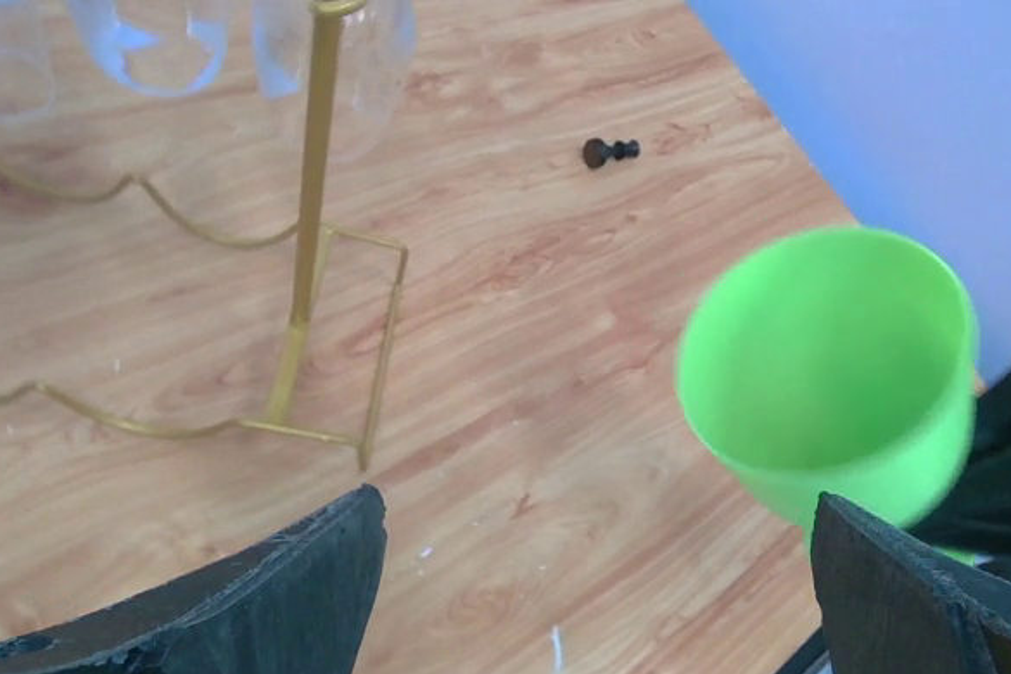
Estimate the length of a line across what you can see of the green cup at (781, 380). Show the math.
True size ≈ 8.1 cm
Opposite edges: (678, 380), (972, 380)
Size in pixels = 972 - 678 = 294 px
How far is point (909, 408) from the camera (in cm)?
23.9
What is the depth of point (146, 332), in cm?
46.6
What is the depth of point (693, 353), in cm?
23.2
